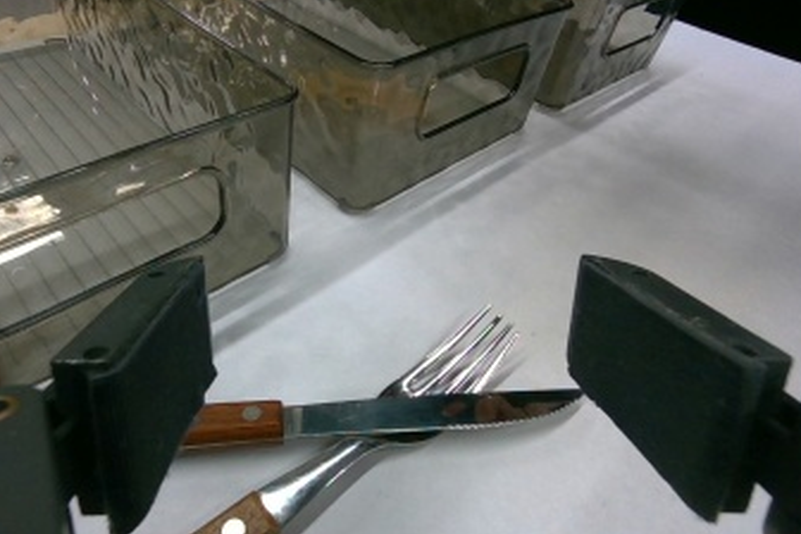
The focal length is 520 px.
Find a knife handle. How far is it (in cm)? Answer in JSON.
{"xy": [246, 423], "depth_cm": 16.0}
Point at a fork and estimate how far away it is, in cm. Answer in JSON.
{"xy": [456, 368], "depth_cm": 19.5}
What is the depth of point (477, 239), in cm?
24.8
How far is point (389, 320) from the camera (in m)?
0.208
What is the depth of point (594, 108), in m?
0.358
